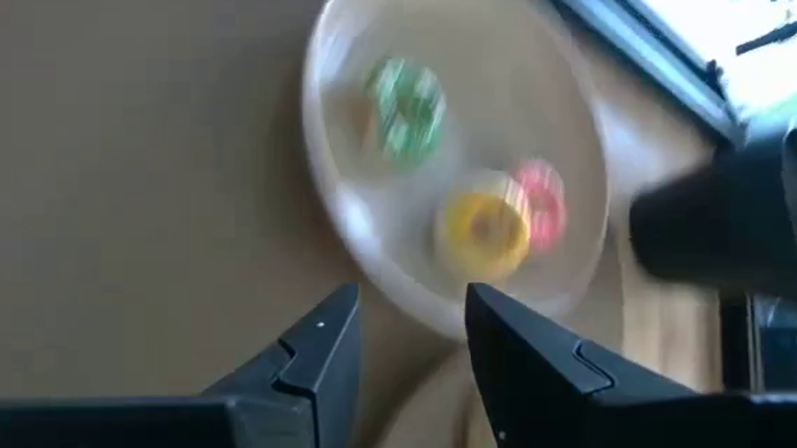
1. How far must the arm move sideways so the gripper is aligned with the mini pink donut seen at (539, 179), in inches? Tell me briefly.
Best guess: 3.4 in to the right.
2. Q: Based on the wrist camera image, which vertical direction must the end effector shift to point directly at the green mini donut seen at (405, 93)? Tell me briefly.
Move up in the image.
3. Needed: the hand-frame displacement taking the fingertips to the plate seen at (455, 18). In inches, please. Tell me briefly.
That's 1.3 in to the right, 2.9 in up and 7.2 in forward.
4. Is the yellow mini donut seen at (483, 234) to the gripper's left or to its right? Tell me briefly.
That's right.
